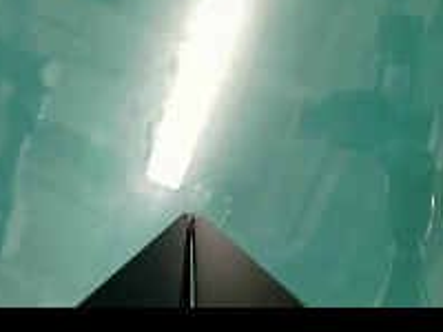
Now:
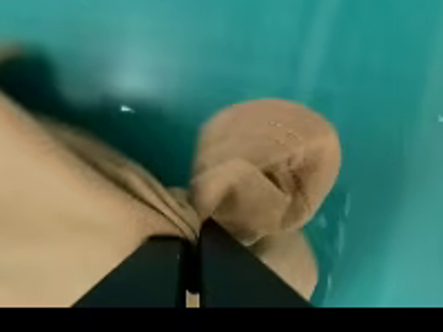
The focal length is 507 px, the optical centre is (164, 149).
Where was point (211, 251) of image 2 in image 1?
on the gripper
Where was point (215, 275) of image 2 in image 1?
on the gripper
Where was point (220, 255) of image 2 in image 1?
on the gripper
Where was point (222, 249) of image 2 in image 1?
on the gripper
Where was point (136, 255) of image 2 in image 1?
on the gripper
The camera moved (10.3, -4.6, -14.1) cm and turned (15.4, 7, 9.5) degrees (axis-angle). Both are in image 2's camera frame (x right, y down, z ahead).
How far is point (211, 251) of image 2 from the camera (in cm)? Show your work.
Match in image 1: it moves with the camera, so can't triangulate
Depth by eye ≈ 13.6 cm
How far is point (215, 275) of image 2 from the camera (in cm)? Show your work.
Match in image 1: it moves with the camera, so can't triangulate
Depth by eye ≈ 12.0 cm
